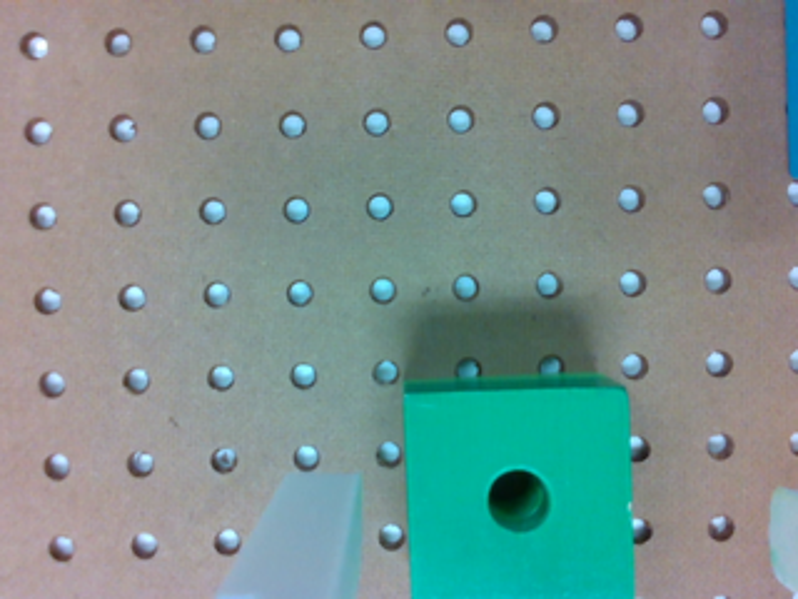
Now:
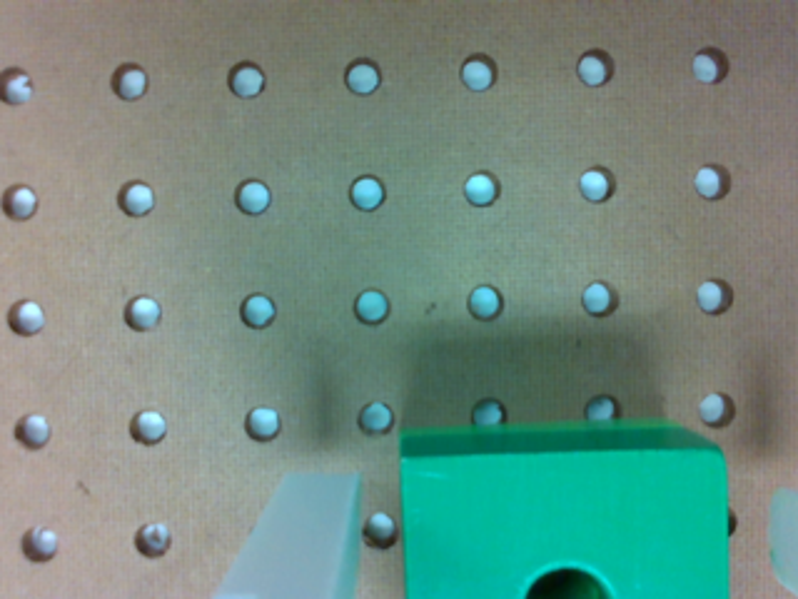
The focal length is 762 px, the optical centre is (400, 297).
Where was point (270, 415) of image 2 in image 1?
[309, 369]
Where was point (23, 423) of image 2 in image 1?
[129, 374]
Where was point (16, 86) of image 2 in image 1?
[124, 128]
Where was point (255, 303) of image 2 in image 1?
[298, 287]
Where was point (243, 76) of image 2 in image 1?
[289, 121]
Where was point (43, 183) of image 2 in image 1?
[145, 199]
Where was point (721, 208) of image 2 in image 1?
[638, 218]
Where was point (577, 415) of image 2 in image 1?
[532, 370]
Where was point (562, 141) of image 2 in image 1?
[522, 169]
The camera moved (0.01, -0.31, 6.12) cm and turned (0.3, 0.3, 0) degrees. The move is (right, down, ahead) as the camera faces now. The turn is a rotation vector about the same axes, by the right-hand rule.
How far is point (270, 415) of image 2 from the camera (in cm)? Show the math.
In image 1: (309, 369)
Lens distortion: small
Corrected for the turn = (309, 369) rotated by (-0.3, -0.3, 0) degrees = (305, 373)
Disparity in y = 373 - 415 = -42 px
Pixels from centre = 373 - 297 = 76 px
Depth = (focal length × move down - pixels from centre × move ahead) / disparity = (762 × (-0.31) - 76 × 6.12) / (-42) = (-236.22 - 465.12) / (-42) = -701.34 / (-42) = 16.7 cm
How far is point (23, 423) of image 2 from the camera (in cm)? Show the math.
In image 1: (129, 374)
Lens distortion: small
Corrected for the turn = (129, 374) rotated by (-0.3, -0.3, 0) degrees = (124, 378)
Disparity in x = 124 - 23 = 101 px
Pixels from centre = 124 - 400 = -276 px
Depth = (focal length × move right - pixels from centre × move ahead) / disparity = (762 × 0.01 - (-276) × 6.12) / 101 = (7.62 - (-1689.12)) / 101 = 1696.74 / 101 = 16.8 cm
